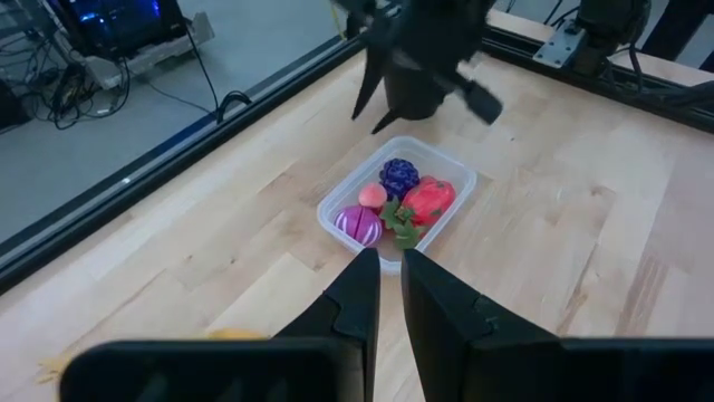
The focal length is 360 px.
(1) Could you estimate how far the box near [334, 207] is from the camera?
Solution: The distance from the camera to the box near [334, 207] is 410 millimetres.
(2) Pixel [478, 182] is how far from pixel [518, 82]?
Solution: Straight-line distance, pixel [518, 82] to pixel [478, 182]: 265 millimetres.
(3) What's the distance to pixel [312, 44] from the camera position?
Solution: Along the camera's viewing axis, pixel [312, 44] is 2433 millimetres out.
(4) What distance separates pixel [249, 69] from the camera?
Solution: The depth of pixel [249, 69] is 2252 millimetres.
(5) What is the distance between the camera and pixel [478, 182]?
Solution: Pixel [478, 182] appears at a camera distance of 488 millimetres.
(6) How much greater is the camera distance to pixel [133, 46] than to pixel [518, 82]?
Solution: Behind pixel [518, 82], at a greater camera distance, sits pixel [133, 46], by 1408 millimetres.
(7) Measure the box near [334, 207] to pixel [133, 46], straight line.
Solution: In the real scene, the box near [334, 207] and pixel [133, 46] are separated by 2255 millimetres, point to point.
(8) Where along the depth axis is pixel [584, 19], counting from the camera?
Solution: Seen from the camera, pixel [584, 19] lies at a depth of 569 millimetres.
